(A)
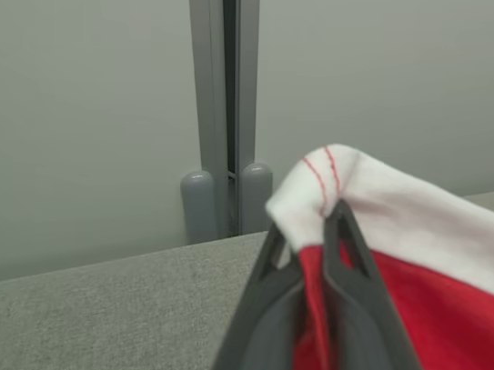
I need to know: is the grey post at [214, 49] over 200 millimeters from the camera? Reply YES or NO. YES
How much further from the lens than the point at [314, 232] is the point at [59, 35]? Around 329 millimeters
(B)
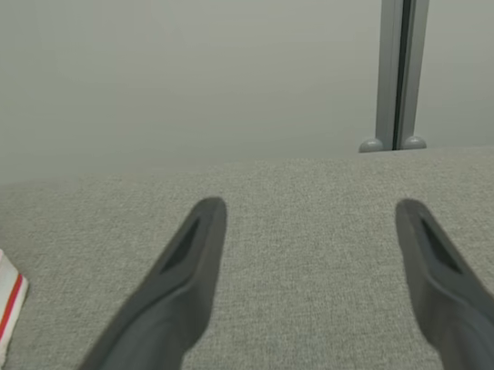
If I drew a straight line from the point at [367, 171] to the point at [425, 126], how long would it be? Around 357 millimeters
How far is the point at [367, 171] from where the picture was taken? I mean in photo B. Around 380 millimeters
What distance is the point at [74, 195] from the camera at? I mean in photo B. Around 414 millimeters
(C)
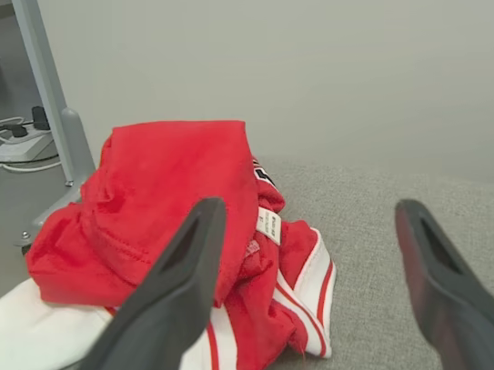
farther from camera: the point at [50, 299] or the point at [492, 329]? The point at [50, 299]
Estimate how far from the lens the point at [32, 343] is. Around 264 millimeters
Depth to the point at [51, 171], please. Around 1258 millimeters
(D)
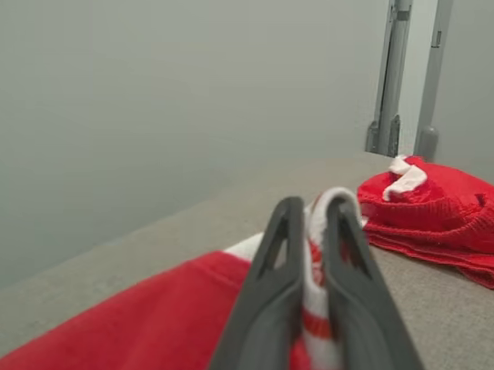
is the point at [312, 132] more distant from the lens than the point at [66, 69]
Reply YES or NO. YES
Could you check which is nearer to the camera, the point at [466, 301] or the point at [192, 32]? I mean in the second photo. The point at [466, 301]
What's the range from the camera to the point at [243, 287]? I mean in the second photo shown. Around 269 millimeters
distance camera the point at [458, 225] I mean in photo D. Around 305 millimeters
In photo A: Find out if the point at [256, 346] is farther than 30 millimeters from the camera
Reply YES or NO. YES
